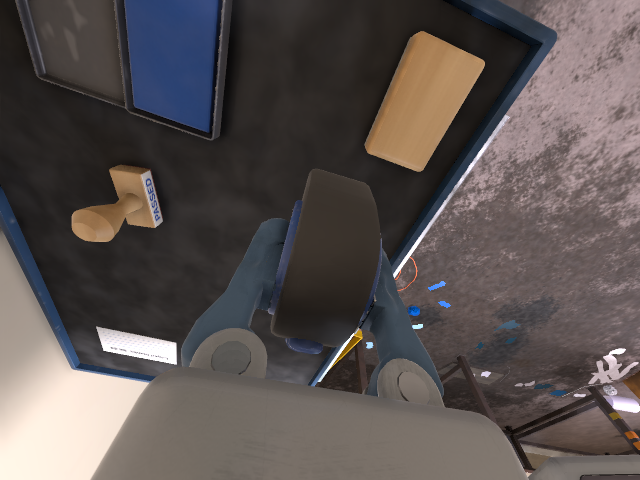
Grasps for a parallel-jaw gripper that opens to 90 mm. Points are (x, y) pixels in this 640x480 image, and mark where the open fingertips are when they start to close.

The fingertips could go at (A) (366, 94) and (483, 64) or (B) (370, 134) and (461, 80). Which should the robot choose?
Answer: A

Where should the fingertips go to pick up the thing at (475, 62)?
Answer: [[371, 91], [453, 125]]

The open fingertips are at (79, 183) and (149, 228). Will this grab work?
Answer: Yes

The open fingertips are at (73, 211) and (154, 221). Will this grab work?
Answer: Yes

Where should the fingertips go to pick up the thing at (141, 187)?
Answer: [[66, 193], [154, 232]]

